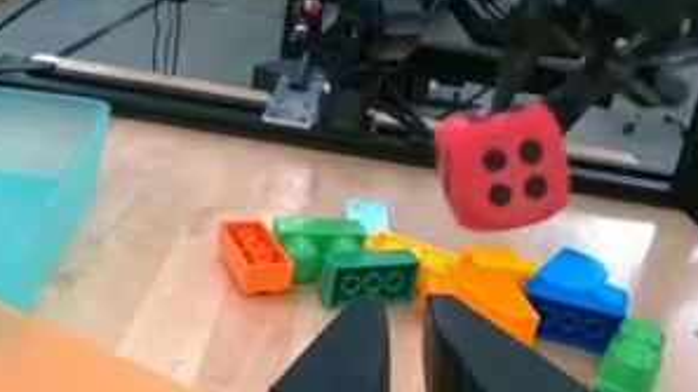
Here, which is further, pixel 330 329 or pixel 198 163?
pixel 198 163

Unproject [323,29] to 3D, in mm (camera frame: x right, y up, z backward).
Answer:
(-27, 167, -762)

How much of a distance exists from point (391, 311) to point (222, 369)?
5.16 inches

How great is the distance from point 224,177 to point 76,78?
0.251 metres

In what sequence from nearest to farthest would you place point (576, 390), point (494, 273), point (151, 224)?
1. point (576, 390)
2. point (494, 273)
3. point (151, 224)

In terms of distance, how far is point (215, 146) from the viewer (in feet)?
2.390

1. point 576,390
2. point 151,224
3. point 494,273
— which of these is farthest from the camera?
point 151,224

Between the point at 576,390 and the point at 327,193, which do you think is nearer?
the point at 576,390

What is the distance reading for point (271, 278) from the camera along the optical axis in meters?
0.489

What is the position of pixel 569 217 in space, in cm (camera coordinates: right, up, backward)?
(20.4, -2.0, -71.1)

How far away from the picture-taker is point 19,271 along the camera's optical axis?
0.391 metres

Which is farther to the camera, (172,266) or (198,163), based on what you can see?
(198,163)

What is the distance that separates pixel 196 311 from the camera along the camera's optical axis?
0.467 m

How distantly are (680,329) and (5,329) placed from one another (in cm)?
44.6

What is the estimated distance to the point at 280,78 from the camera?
2.926 feet

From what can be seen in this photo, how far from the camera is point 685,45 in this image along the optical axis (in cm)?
54.7

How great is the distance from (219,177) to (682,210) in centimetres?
46.6

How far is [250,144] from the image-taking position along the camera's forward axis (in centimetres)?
75.1

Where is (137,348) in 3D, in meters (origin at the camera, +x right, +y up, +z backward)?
(-0.118, -0.085, -0.423)

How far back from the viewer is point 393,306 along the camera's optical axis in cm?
51.0

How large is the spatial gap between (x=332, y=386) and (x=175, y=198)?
550 mm

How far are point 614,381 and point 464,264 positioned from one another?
0.129 metres

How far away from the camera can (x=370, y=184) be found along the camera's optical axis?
2.307ft
